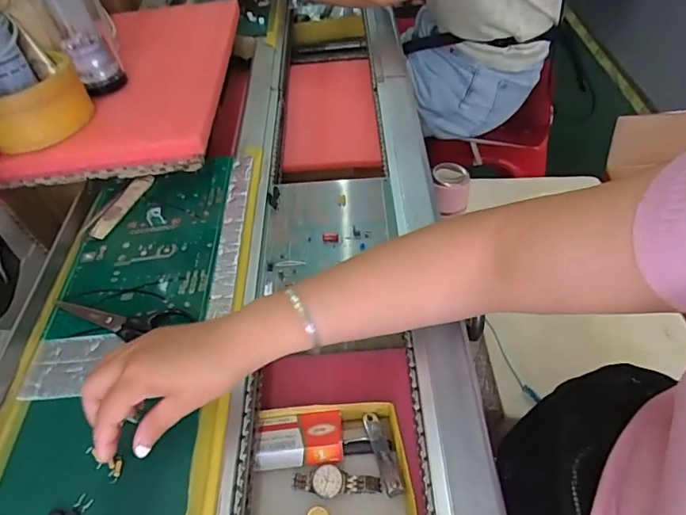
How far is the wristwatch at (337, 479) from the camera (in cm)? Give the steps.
Edges: (292, 481), (380, 481)
Physical size ≈ 7.8 cm
Size in the image = 380 - 292 = 88 px
Focal length ≈ 480 px
Depth = focal length * physical size / size in the image = 480 * 7.8 / 88 = 42.5 cm
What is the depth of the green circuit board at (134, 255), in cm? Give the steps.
Edges: (45, 338), (231, 159)
Physical size ≈ 27.8 cm
Size in the image = sqrt((231 - 45)^2 + (338 - 159)^2) = 258 px
Depth = focal length * physical size / size in the image = 480 * 27.8 / 258 = 51.7 cm
